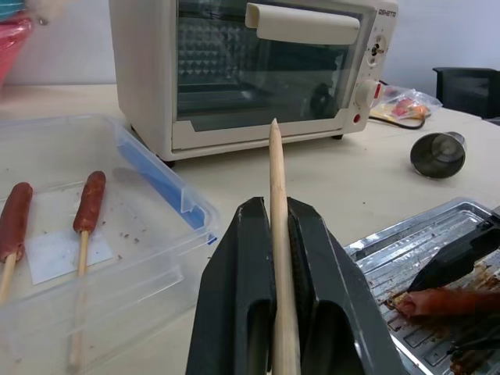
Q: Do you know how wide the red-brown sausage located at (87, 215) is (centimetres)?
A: About 1.5 cm across.
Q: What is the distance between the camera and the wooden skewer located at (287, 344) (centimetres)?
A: 6.0 cm from the camera.
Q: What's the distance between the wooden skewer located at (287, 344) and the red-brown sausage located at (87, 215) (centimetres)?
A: They're about 22.7 cm apart.
